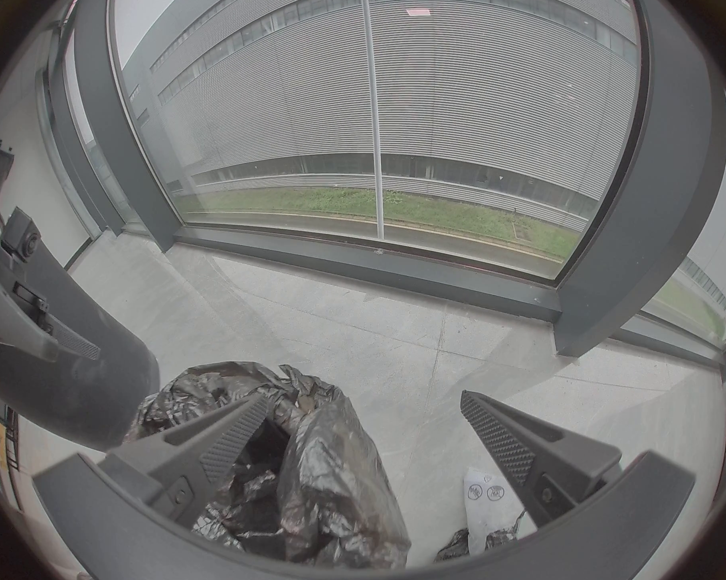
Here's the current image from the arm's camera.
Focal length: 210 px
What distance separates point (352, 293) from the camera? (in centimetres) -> 47.3
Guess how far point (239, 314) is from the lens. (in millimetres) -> 463
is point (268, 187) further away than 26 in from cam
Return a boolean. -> False
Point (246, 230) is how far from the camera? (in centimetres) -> 62.7
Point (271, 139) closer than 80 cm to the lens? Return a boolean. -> True
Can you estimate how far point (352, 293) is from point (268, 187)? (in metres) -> 0.364
